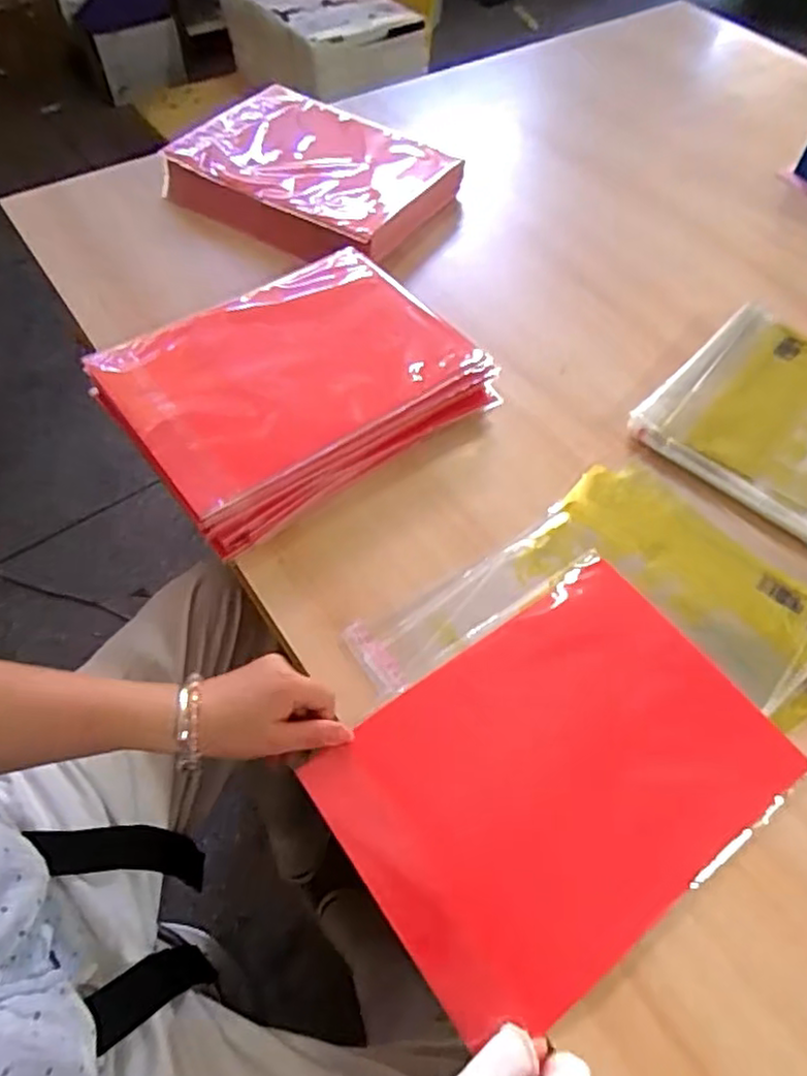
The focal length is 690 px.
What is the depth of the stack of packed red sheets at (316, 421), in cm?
63.6
